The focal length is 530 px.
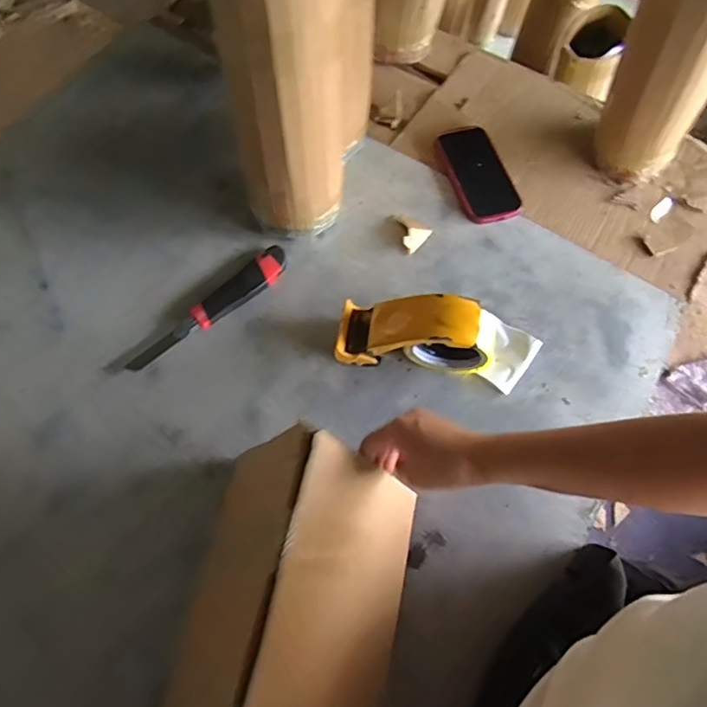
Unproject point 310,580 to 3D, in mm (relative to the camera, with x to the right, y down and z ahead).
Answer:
(-31, 167, 398)

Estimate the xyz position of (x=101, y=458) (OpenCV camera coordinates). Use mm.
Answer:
(-270, 112, 581)

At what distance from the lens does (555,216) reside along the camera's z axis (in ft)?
2.301

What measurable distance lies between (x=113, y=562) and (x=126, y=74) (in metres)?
0.689

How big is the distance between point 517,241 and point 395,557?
41.8 centimetres

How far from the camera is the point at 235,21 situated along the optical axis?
0.427 metres

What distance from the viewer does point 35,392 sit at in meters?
0.610

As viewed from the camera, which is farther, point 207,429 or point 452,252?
point 452,252

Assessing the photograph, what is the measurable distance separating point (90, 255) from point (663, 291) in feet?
2.361

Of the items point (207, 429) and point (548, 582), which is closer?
point (548, 582)

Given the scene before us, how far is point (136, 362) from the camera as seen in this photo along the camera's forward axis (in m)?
0.616

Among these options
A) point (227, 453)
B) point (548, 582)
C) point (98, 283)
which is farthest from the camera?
point (98, 283)

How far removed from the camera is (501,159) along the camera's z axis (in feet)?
2.344

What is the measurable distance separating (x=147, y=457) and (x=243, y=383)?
12.6 centimetres

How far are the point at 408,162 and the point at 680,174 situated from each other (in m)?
0.382

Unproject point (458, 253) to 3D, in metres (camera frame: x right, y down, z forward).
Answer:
(0.136, -0.130, 0.669)

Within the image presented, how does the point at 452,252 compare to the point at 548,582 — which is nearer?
the point at 548,582

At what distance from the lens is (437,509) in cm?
55.2

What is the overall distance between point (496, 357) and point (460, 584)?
0.791 ft

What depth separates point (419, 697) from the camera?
49.5 cm

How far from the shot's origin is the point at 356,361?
592 mm

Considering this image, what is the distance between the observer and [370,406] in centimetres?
59.6

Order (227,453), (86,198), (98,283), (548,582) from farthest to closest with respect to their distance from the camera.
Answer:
(86,198) → (98,283) → (227,453) → (548,582)
